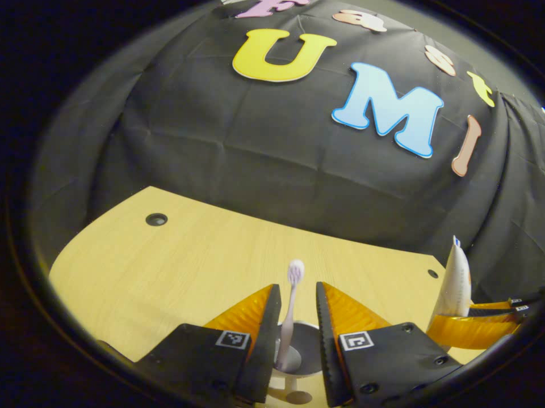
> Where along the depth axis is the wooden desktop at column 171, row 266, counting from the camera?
About 27 centimetres from the camera.
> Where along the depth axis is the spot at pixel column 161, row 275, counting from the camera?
About 24 centimetres from the camera.
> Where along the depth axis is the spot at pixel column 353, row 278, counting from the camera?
About 35 centimetres from the camera.
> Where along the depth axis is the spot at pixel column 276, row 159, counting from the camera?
About 55 centimetres from the camera.
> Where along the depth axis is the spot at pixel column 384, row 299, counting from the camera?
About 28 centimetres from the camera.
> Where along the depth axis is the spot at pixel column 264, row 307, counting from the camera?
About 10 centimetres from the camera.
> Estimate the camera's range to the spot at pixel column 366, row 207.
Looks like 60 centimetres.
